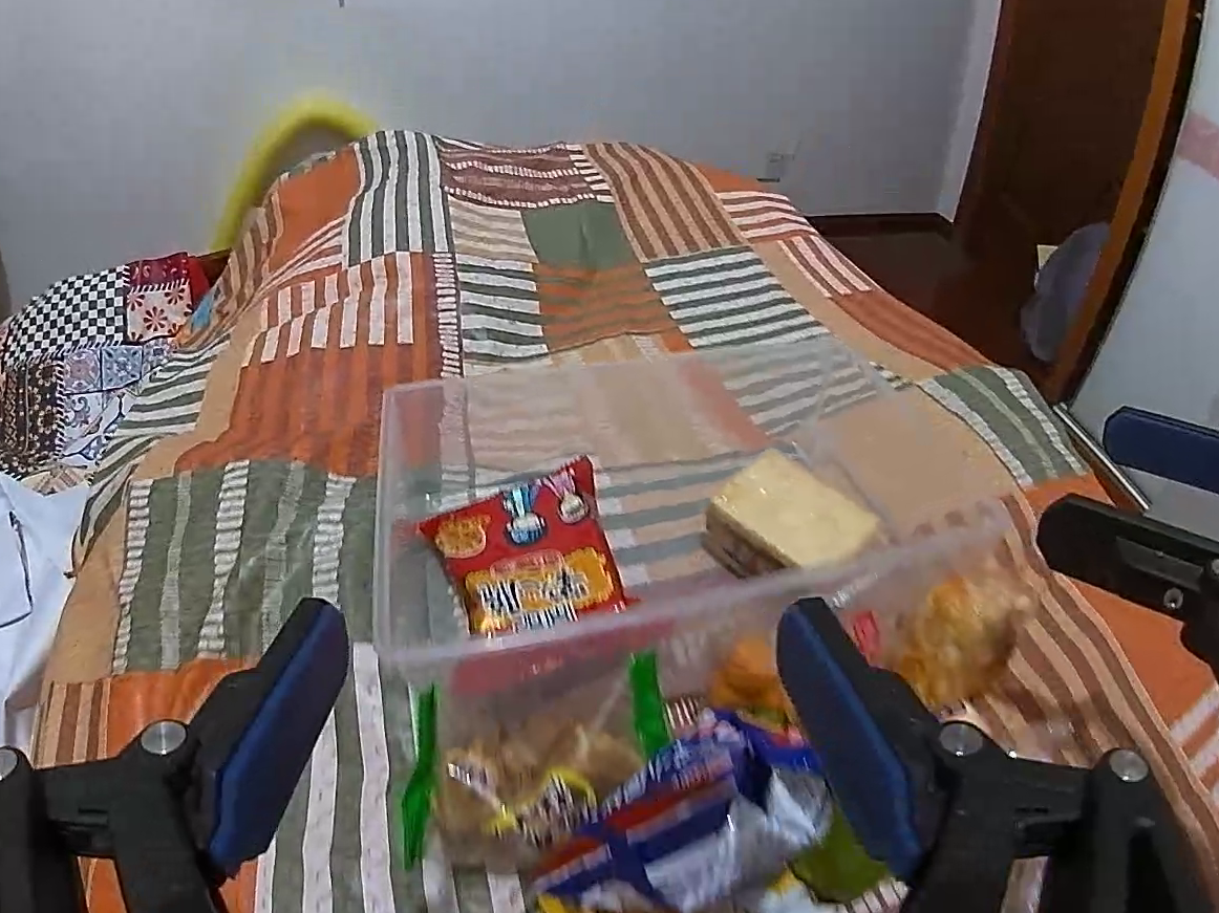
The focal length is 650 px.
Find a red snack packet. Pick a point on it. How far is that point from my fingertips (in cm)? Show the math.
Where the fingertips would meet: at (565, 603), depth ≈ 13.1 cm
Red snack packet: at (525, 555), depth ≈ 28.3 cm
Forward = object depth − fingertip depth = 28.3 − 13.1 = 15.2 cm
Right of the fingertips ≈ -1.8 cm
Down from the fingertips ≈ 1.9 cm
Distance = √(forward² + right² + down²) = √(15.2² + (-1.8)² + 1.9²) = 15.4 cm
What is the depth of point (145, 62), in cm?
102.8
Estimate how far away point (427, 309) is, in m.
0.534
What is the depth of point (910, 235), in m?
2.077
